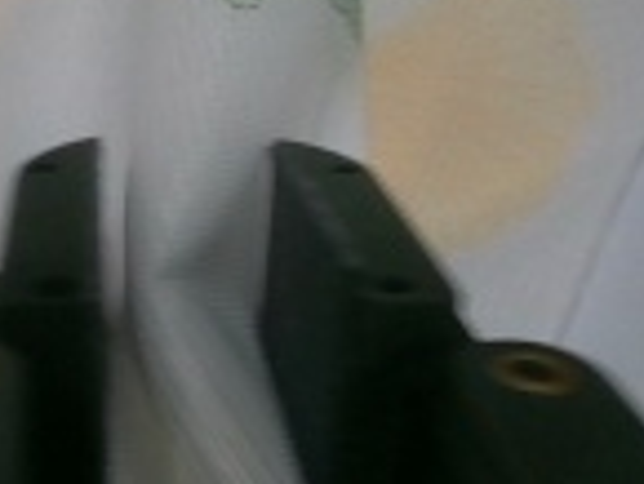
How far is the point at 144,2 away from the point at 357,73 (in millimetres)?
28

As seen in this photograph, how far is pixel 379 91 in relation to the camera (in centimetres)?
12.5

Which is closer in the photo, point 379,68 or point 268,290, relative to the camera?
point 268,290

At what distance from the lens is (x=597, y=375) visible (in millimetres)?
80

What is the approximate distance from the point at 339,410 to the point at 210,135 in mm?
37

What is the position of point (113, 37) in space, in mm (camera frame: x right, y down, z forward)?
(-26, -26, 118)

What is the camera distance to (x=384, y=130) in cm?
12.1

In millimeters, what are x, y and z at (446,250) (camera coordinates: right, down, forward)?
(14, 1, 122)

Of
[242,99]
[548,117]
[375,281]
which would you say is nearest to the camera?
[375,281]

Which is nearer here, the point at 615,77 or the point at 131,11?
the point at 131,11

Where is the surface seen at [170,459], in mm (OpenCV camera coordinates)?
(-14, 21, 91)

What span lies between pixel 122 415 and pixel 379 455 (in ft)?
0.08

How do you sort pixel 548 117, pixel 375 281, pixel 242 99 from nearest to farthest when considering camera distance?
pixel 375 281
pixel 242 99
pixel 548 117

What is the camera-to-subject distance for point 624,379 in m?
0.12

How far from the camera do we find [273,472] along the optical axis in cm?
9.0

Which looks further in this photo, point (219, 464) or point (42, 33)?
point (42, 33)

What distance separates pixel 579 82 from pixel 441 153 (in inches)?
0.93

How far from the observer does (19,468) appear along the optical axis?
0.06 metres

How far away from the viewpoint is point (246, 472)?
0.292 feet

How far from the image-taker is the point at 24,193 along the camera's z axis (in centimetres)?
9.3

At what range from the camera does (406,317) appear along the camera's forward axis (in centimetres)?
8.0

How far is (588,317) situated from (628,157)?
24mm
